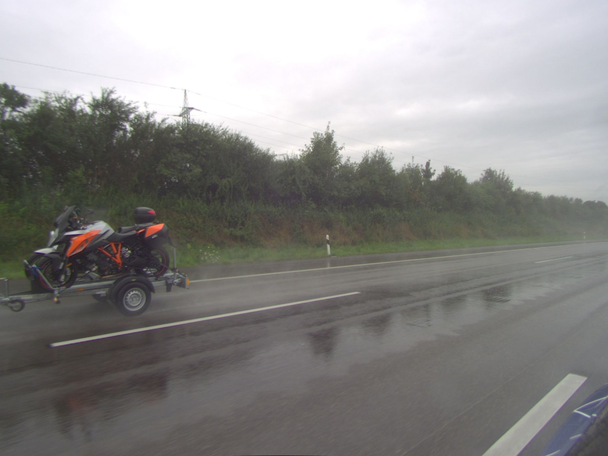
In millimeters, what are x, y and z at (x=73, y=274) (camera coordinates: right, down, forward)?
(-3802, 741, 6017)

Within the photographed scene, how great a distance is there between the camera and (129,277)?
628 cm

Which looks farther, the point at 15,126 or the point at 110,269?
the point at 15,126

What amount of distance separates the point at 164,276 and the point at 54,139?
1352 cm

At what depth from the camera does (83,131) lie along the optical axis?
1693 cm

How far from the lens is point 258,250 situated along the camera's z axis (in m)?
18.0

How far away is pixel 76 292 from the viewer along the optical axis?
19.8 feet

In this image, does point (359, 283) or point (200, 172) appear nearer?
point (359, 283)

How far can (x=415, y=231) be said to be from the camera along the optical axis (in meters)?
31.6

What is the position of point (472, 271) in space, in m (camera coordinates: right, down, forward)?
(5.25, 1.32, 12.14)

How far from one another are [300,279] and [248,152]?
15002 millimetres

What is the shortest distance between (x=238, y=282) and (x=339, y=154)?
24663mm

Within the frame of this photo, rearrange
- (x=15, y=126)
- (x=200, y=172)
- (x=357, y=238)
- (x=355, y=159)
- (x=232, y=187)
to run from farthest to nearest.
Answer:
(x=355, y=159) → (x=357, y=238) → (x=232, y=187) → (x=200, y=172) → (x=15, y=126)

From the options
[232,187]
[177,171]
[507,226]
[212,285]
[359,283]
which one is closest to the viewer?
[212,285]

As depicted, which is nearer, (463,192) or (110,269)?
(110,269)

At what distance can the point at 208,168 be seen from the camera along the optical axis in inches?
843

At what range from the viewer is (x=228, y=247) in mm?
18363

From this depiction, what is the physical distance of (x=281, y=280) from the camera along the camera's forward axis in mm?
9814

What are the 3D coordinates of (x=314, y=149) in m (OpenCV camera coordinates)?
(0.76, -5.95, 29.50)

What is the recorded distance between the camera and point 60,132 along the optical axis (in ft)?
52.4

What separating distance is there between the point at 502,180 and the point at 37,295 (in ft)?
190

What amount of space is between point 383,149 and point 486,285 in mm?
25526

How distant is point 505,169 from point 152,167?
48.9 meters
